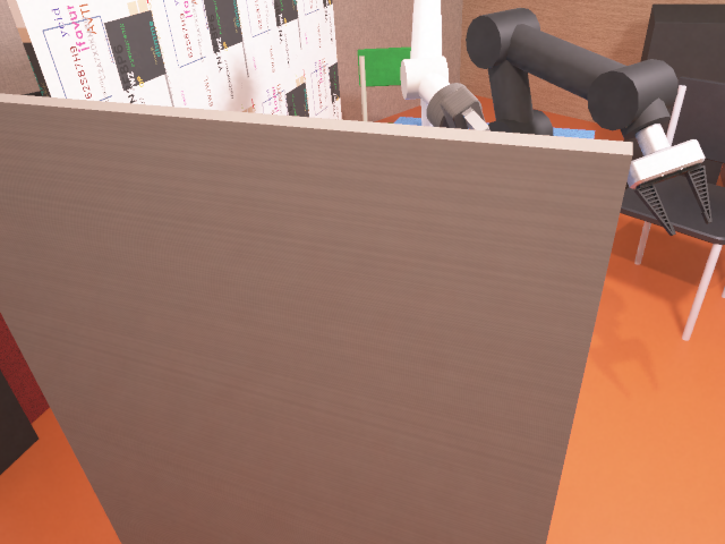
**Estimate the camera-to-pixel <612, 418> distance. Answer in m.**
~1.88 metres

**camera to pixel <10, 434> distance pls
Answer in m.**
~1.84 metres

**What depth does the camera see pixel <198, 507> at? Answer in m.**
~0.75 metres

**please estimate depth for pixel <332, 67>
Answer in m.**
~1.85 metres

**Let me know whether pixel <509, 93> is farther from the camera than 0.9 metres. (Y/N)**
Y

